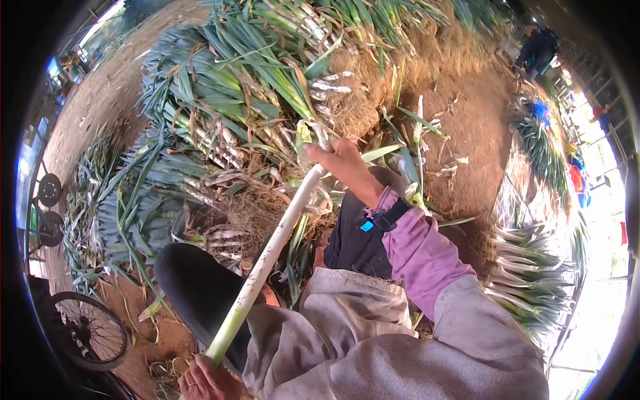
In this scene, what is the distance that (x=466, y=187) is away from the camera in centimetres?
88.3

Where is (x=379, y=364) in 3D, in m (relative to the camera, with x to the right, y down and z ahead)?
(0.061, 0.195, 0.193)

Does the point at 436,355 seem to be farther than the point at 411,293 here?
No

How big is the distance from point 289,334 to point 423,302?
244 millimetres

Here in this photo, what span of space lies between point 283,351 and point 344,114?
65.7cm

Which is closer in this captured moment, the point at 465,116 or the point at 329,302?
the point at 329,302

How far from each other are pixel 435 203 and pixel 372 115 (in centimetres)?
48.8

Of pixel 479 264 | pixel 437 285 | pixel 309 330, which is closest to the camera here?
pixel 437 285

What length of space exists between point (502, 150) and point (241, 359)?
176.5 centimetres

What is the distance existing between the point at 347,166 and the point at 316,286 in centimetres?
28.3

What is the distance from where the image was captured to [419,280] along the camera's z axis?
308mm

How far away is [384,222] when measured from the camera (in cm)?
31.8

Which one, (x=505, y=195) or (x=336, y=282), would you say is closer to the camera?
(x=336, y=282)

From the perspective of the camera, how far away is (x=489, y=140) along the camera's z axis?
101.7cm

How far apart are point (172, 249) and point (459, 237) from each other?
100.7 cm

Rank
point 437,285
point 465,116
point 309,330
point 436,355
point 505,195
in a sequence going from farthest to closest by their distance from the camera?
point 465,116 > point 505,195 > point 309,330 > point 437,285 > point 436,355

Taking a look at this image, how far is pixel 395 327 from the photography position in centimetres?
33.8

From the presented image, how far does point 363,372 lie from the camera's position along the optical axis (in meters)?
0.184

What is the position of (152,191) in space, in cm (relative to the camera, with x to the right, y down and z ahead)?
(-67.7, -5.8, 56.4)

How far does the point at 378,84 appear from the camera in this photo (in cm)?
77.5

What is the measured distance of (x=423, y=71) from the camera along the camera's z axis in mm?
986

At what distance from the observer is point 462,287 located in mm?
230

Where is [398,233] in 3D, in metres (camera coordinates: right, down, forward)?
(0.110, 0.043, 0.315)
